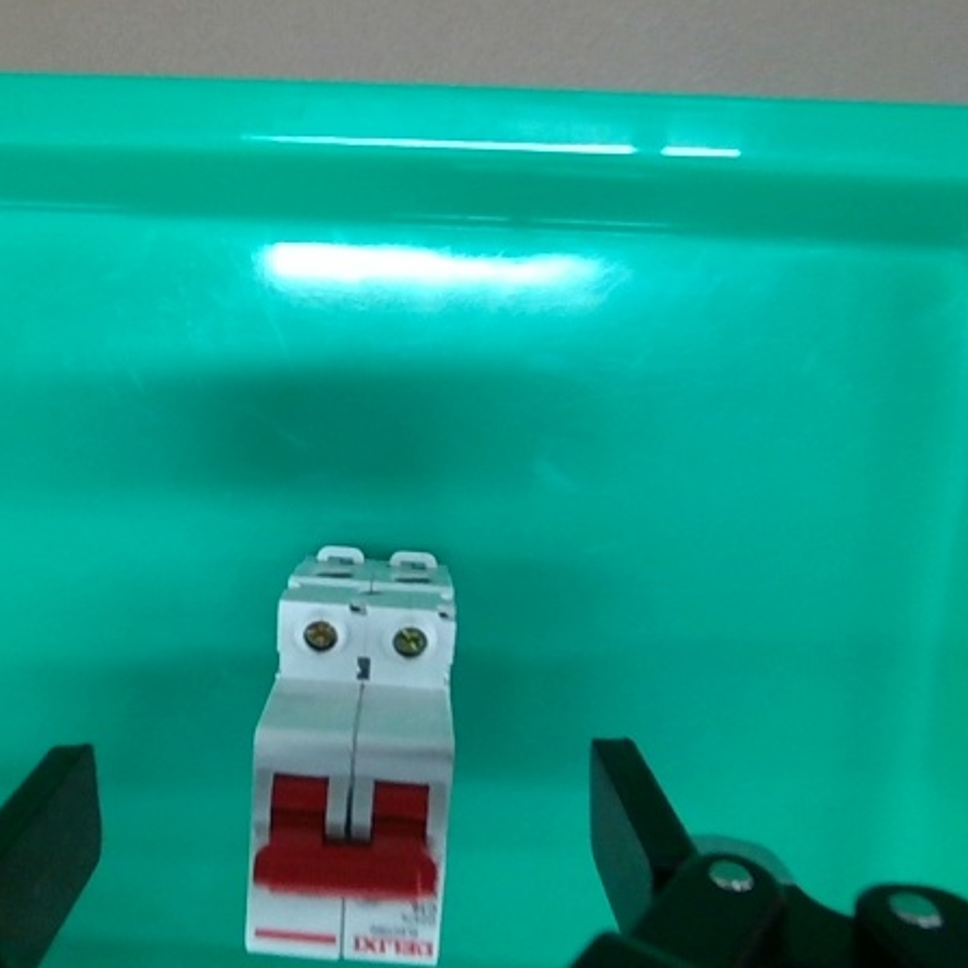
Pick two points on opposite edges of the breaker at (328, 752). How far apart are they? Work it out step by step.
True size ≈ 3.6 cm
Opposite edges: (253, 747), (454, 761)
Apparent size = sqrt((454 - 253)^2 + (761 - 747)^2) = 201 px
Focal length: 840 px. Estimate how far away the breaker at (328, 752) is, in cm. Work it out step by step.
Distance from the camera = focal length * true size / apparent size = 840 * 3.6 / 201 = 15.0 cm
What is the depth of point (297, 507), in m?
0.21
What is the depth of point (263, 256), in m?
0.20
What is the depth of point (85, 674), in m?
0.21
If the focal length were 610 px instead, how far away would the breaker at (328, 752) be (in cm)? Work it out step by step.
Distance from the camera = focal length * true size / apparent size = 610 * 3.6 / 201 = 10.9 cm
